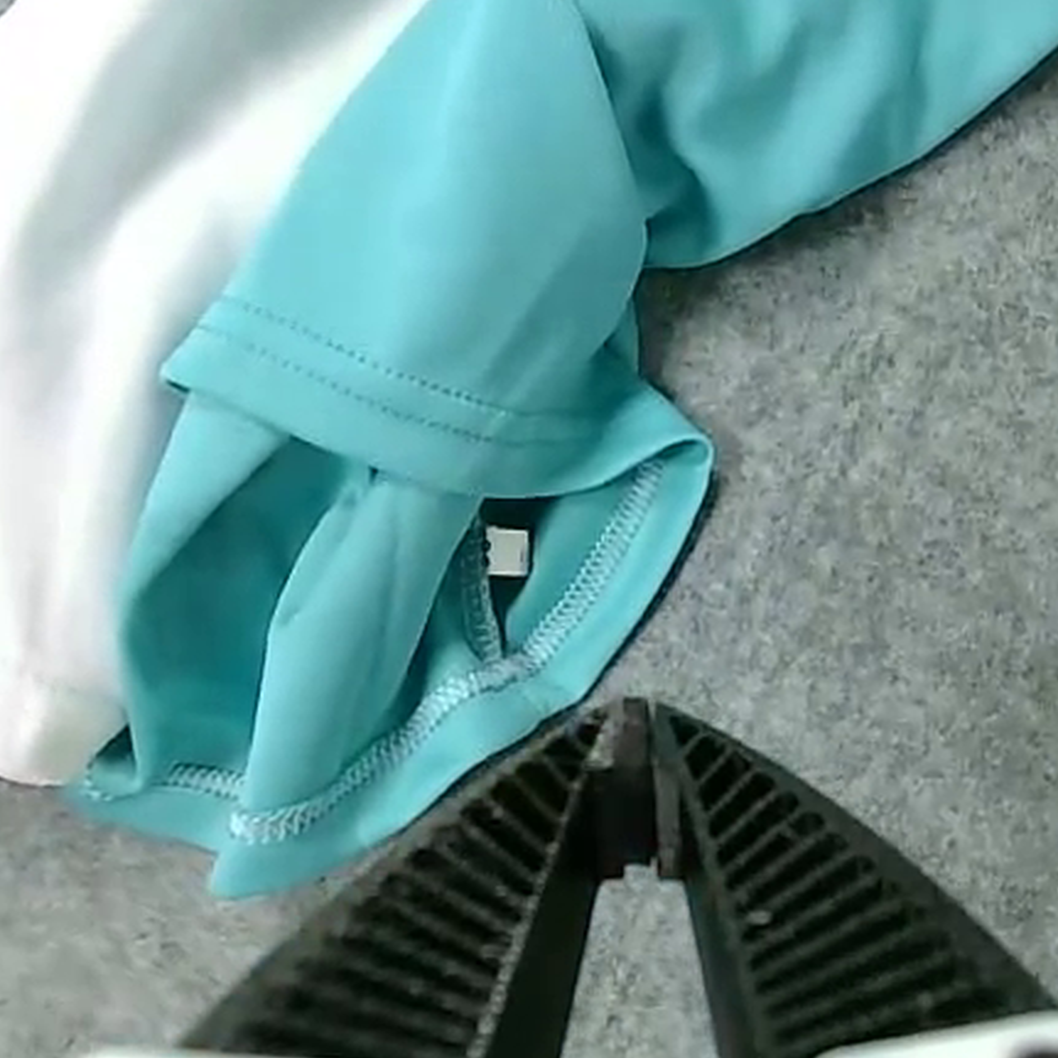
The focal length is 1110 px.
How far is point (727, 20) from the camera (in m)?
0.208
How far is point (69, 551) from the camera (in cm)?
21.2
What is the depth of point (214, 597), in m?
0.220
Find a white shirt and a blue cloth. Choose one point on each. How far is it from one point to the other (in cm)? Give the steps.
White shirt: pixel (128, 121), depth ~ 20.6 cm
Blue cloth: pixel (413, 359), depth ~ 19.7 cm
Difference in the image plane ~ 7.0 cm
Depth difference = 20.6 - 19.7 = 0.9 cm
Distance = sqrt(difference in the image plane**2 + depth difference**2) = sqrt(7.0**2 + 0.9**2) = 7.1 cm
